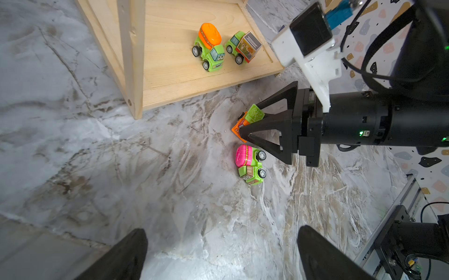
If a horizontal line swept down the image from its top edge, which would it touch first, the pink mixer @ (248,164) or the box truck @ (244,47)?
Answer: The box truck
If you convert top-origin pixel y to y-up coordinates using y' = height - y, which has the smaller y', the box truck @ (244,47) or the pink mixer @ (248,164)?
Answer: The pink mixer
